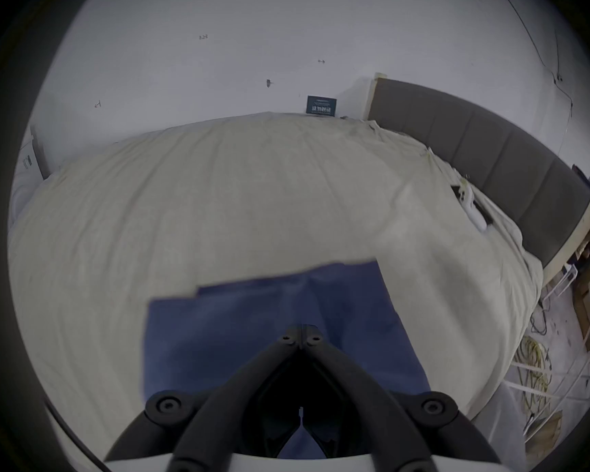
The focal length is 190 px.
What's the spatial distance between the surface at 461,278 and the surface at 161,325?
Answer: Somewhere around 40.3 cm.
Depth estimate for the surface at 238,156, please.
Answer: I'd estimate 41.9 cm.
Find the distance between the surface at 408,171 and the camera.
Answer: About 45.0 cm.
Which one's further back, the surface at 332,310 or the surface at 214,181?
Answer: The surface at 214,181 is more distant.
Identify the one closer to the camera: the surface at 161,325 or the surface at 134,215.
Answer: That would be the surface at 161,325.
